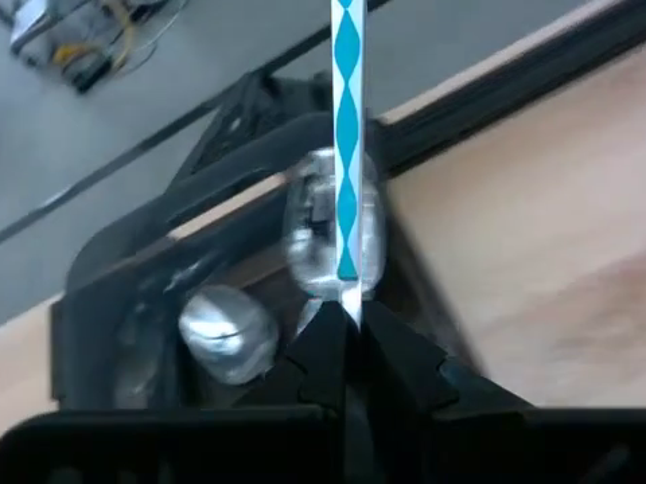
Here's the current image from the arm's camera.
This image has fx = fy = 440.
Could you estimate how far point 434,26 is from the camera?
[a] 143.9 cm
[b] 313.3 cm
[a]
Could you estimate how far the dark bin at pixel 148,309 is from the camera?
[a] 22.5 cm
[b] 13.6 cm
[a]
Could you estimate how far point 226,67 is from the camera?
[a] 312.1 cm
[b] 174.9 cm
[b]
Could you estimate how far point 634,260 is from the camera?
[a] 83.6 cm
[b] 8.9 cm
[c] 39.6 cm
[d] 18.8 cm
[d]
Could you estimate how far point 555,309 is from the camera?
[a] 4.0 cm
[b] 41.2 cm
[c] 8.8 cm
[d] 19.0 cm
[d]
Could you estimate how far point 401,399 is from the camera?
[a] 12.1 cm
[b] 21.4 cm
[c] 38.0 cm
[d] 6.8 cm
[d]
